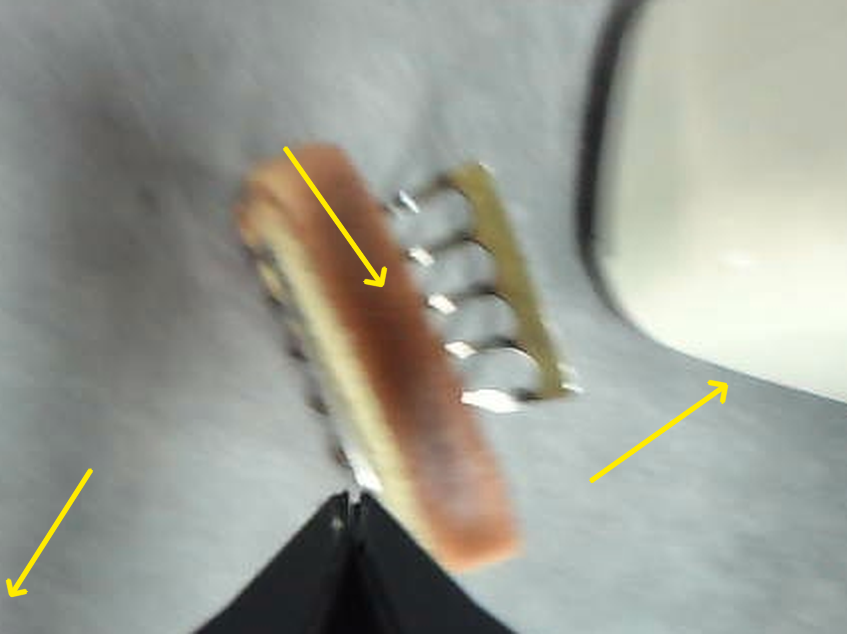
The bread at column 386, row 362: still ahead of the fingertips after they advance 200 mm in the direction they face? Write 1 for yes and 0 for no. 0
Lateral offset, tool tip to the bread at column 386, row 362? right 7 mm
